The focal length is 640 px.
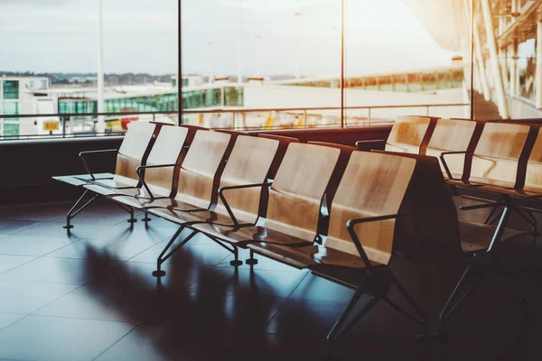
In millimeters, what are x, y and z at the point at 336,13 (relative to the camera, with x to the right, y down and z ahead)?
(911, -2318, 8938)

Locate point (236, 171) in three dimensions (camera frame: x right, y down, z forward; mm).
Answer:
(-238, -65, 4391)

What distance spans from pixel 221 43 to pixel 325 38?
177 centimetres

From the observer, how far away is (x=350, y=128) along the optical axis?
9133mm

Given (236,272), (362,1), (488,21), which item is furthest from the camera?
(488,21)

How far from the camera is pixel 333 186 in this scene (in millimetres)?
3859

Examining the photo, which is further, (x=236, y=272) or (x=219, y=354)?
(x=236, y=272)

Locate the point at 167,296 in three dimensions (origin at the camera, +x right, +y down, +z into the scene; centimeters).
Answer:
(-62, 70, 388)

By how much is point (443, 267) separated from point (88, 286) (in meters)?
2.36

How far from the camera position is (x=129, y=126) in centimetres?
621

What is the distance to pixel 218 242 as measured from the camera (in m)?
4.56

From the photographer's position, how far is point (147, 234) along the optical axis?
18.2 ft

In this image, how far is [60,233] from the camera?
221 inches

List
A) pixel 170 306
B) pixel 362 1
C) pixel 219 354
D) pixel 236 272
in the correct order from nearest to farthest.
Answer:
1. pixel 219 354
2. pixel 170 306
3. pixel 236 272
4. pixel 362 1

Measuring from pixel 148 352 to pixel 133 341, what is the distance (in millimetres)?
173

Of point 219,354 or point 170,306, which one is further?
point 170,306

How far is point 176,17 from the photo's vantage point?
788 centimetres

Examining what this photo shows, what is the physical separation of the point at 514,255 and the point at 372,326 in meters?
0.81

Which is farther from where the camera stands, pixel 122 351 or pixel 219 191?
pixel 219 191

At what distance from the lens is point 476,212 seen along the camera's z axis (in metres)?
6.55

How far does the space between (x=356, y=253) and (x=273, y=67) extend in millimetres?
7780

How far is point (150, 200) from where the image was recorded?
4.87 m

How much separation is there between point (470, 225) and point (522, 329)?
793mm
